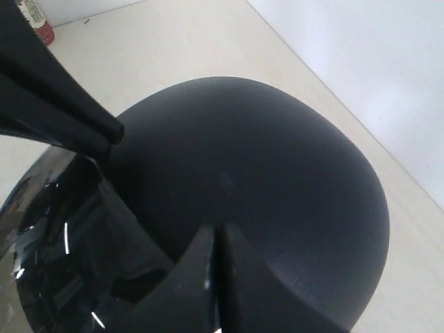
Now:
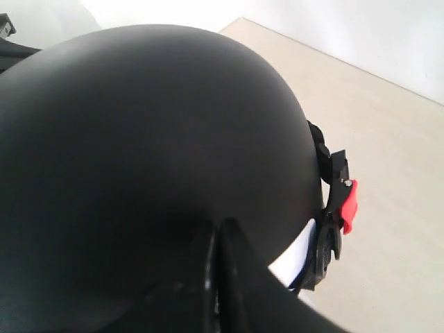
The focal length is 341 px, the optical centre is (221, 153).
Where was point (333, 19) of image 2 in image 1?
[323, 38]
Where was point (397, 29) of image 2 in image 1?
[378, 77]
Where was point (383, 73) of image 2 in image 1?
[347, 102]
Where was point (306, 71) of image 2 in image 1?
[281, 71]
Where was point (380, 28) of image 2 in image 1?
[363, 68]
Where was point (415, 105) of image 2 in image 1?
[364, 139]
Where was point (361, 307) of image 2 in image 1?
hidden
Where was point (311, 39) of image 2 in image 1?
[293, 40]
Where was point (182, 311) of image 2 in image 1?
on the gripper
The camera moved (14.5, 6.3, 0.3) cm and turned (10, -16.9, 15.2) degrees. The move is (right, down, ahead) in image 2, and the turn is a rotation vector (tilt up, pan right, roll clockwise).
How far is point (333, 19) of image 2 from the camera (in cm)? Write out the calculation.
Same point in image 1: (323, 38)
Lens distortion: small
Without the rotation = (323, 38) rotated by (-10, 16.9, -15.2) degrees = (406, 53)
Parallax in x = 406 - 333 = 73 px
Pixels from centre = 406 - 221 = 185 px
Depth = (focal length * move right - pixels from centre * move ahead) / parallax = (341 * 14.5 - 185 * 0.3) / 73 = (4944.5 - 55.5) / 73 = 4889 / 73 = 67.0 cm
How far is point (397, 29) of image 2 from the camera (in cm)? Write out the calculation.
Same point in image 1: (378, 77)
Lens distortion: small
Without the rotation = (378, 77) rotated by (-10, 16.9, -15.2) degrees = (489, 70)
Parallax in x = 489 - 397 = 92 px
Pixels from centre = 489 - 221 = 268 px
Depth = (focal length * move right - pixels from centre * move ahead) / parallax = (341 * 14.5 - 268 * 0.3) / 92 = (4944.5 - 80.4) / 92 = 4864.1 / 92 = 52.9 cm
